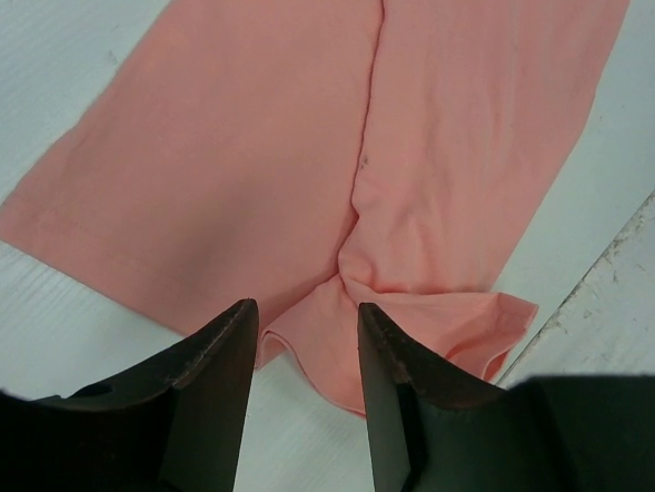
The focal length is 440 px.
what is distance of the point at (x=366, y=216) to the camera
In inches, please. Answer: Maybe 11.3 in.
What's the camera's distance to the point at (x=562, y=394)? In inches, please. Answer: 1.3 in from the camera.
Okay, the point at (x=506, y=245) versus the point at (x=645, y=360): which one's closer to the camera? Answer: The point at (x=506, y=245) is closer to the camera.
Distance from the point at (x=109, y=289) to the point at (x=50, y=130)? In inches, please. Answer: ~3.5 in
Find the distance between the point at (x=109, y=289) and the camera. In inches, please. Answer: It's roughly 9.5 in from the lens.
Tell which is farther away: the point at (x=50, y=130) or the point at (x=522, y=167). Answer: Probably the point at (x=522, y=167).
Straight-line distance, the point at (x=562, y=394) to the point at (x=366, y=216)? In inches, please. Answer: They're about 10.1 in apart.
